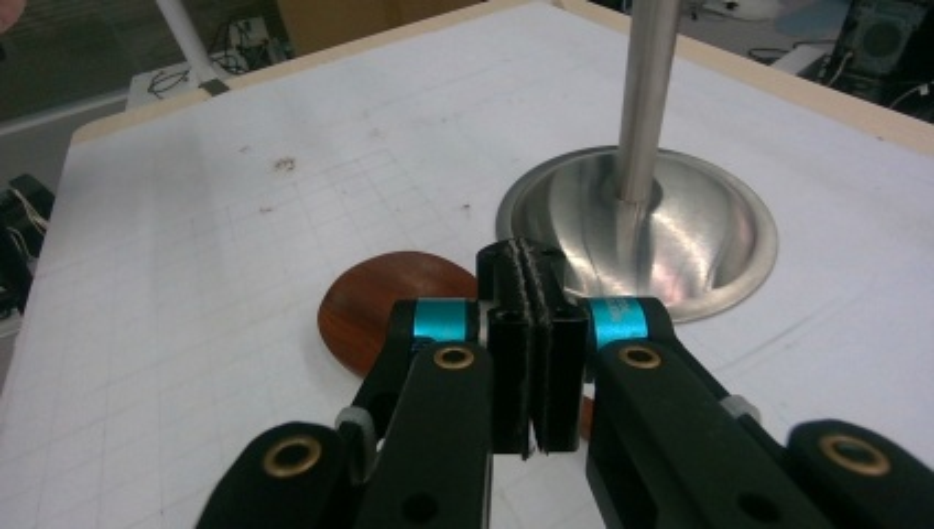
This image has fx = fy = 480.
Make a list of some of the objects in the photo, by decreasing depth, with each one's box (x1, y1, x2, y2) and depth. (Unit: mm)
- silver metal stand: [156, 0, 218, 86], 1944 mm
- black computer tower: [822, 0, 934, 121], 1211 mm
- silver metal stand: [496, 0, 778, 322], 262 mm
- brown wooden spoon: [317, 251, 593, 439], 229 mm

